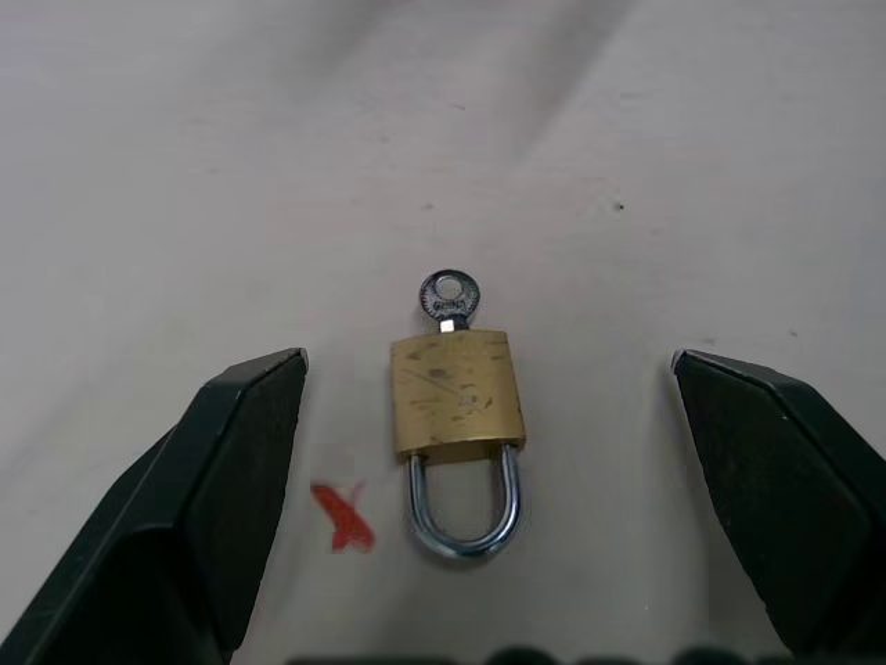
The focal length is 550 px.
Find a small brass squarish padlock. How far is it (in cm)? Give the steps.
Location: (457, 401)
Edge pixels: (395, 418), (519, 409)
Span in the image = sqrt((519 - 395)^2 + (418 - 409)^2) = 124 px
Real span: about 2.2 cm
Depth = focal length * real span / span in the image = 550 * 2.2 / 124 = 9.8 cm
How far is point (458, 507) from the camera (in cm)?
9.3
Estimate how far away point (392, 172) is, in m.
0.135
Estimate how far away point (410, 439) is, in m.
0.092
